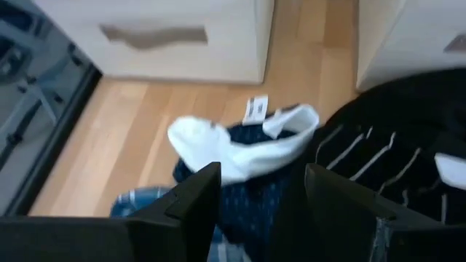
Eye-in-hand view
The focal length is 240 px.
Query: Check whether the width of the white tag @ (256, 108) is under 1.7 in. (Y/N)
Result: Y
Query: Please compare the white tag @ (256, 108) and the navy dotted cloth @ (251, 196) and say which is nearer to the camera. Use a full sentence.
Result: Of the white tag @ (256, 108) and the navy dotted cloth @ (251, 196), the camera is closer to the navy dotted cloth.
